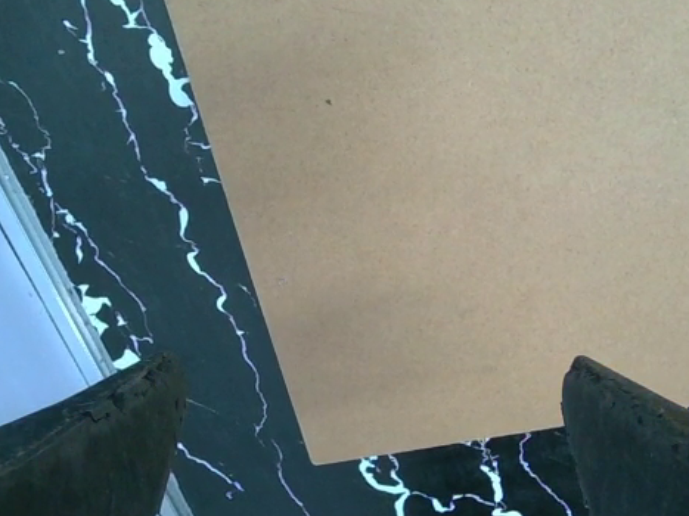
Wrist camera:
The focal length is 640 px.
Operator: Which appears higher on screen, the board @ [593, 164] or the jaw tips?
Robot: the board @ [593, 164]
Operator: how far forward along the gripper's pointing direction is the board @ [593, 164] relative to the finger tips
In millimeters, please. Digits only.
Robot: 119
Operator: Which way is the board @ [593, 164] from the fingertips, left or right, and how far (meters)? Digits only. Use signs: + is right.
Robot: 0.087
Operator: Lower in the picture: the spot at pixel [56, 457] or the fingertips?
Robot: the spot at pixel [56, 457]
